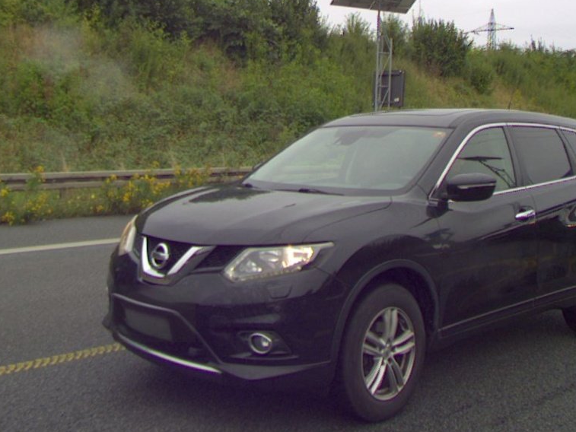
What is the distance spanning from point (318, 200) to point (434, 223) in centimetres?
66

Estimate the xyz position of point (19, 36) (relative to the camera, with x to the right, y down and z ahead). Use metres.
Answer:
(-7.94, -5.08, 21.30)

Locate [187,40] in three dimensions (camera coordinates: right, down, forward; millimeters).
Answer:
(-3746, -6246, 27428)

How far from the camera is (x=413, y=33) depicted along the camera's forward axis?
132 feet

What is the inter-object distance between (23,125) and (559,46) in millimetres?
43429

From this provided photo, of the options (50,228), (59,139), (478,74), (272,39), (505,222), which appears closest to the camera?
(505,222)

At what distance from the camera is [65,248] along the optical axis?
9.70 metres

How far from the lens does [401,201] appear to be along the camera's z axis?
4.30 metres

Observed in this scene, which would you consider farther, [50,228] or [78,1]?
[78,1]

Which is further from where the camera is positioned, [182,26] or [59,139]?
[182,26]

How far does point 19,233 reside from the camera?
10.8 metres

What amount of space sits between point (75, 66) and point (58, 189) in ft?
21.1

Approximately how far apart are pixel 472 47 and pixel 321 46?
11919 mm

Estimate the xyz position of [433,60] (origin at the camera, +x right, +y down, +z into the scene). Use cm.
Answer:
(755, -789, 4001)

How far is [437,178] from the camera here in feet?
15.0

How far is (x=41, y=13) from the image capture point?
2285 cm

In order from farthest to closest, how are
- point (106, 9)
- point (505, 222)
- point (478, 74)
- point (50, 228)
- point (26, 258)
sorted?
point (478, 74)
point (106, 9)
point (50, 228)
point (26, 258)
point (505, 222)

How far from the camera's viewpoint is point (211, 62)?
2638 centimetres

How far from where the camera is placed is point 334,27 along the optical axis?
36.1 meters

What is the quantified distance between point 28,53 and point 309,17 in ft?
45.4

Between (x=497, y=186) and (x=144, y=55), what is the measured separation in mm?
20090

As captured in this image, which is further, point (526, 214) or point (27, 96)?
point (27, 96)

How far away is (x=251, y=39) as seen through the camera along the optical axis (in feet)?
90.3
